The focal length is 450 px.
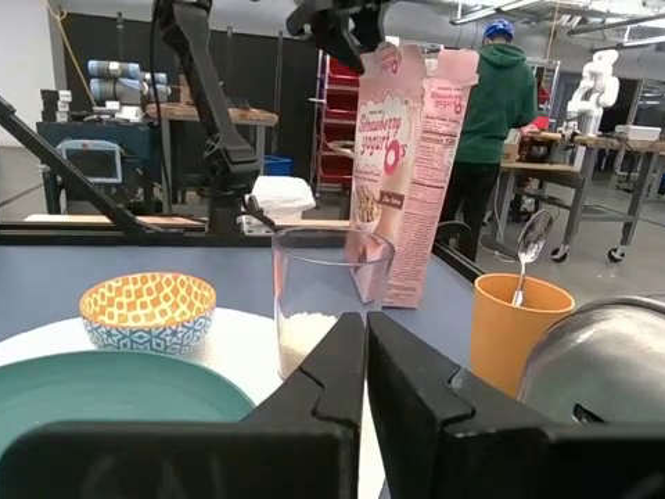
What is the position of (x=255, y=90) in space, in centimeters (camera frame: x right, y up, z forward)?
(-59.8, 122.6, 344.9)

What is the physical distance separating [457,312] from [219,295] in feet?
0.950

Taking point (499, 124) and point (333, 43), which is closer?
point (333, 43)

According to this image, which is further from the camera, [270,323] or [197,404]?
[270,323]

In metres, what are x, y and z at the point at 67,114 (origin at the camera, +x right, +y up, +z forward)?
(-1.329, 0.675, 2.191)

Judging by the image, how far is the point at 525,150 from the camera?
3149 millimetres

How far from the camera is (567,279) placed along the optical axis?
2.789m

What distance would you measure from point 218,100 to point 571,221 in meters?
3.163

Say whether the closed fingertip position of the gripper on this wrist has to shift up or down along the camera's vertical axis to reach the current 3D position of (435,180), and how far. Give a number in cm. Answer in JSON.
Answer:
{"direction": "up", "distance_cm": 9.4}

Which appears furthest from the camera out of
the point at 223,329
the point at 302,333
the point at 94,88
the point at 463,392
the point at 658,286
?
the point at 658,286

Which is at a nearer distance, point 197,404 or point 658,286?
point 197,404

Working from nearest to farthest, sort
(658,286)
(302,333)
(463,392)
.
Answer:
(463,392) → (302,333) → (658,286)

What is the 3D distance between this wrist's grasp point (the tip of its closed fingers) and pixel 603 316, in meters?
0.099

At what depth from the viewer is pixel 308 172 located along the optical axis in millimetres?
3685

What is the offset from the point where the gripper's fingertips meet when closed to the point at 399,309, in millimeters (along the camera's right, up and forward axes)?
(73, -54, 435)

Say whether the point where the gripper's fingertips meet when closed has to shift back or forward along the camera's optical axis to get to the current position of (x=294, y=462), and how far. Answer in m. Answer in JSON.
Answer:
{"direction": "back", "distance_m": 0.075}

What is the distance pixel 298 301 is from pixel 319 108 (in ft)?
11.324

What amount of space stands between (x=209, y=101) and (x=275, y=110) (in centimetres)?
297.4

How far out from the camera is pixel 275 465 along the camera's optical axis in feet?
0.113

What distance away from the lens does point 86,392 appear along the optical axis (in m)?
0.326

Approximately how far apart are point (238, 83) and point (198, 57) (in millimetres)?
2949

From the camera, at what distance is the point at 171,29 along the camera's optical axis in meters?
0.673

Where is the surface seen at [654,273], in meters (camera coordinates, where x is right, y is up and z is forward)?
(2.126, -0.161, 3.001)

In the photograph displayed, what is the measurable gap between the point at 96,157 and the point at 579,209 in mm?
3072

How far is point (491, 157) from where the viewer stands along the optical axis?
2262 millimetres

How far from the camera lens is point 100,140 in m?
2.152

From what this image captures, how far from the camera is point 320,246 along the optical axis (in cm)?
32.9
